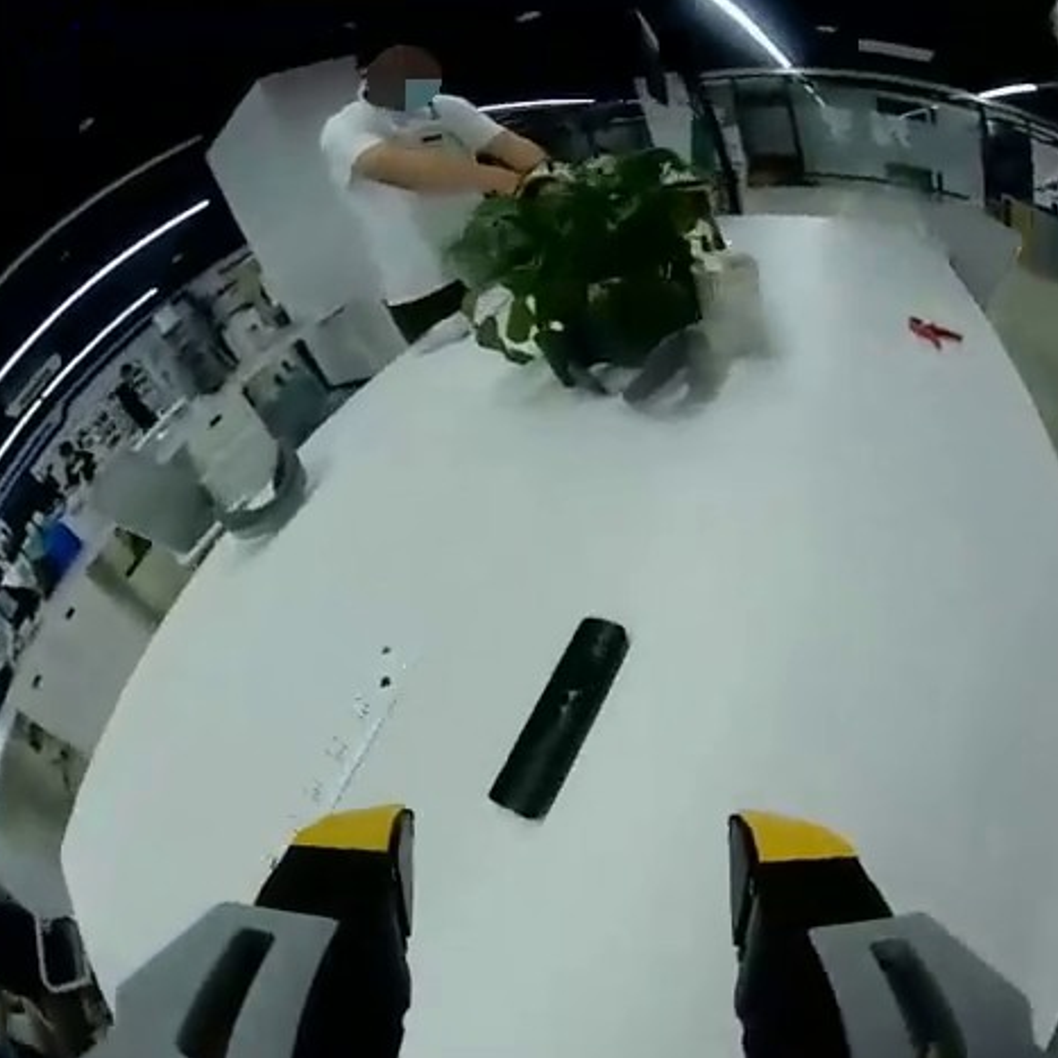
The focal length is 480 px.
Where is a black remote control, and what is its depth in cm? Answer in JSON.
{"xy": [562, 717], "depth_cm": 31.4}
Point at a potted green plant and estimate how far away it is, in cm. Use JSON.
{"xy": [596, 254], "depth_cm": 46.0}
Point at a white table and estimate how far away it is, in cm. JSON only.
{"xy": [821, 538], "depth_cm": 35.4}
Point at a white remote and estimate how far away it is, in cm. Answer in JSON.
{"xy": [352, 732], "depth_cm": 36.3}
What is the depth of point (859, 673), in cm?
27.8
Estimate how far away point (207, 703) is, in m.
0.444
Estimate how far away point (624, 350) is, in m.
0.501
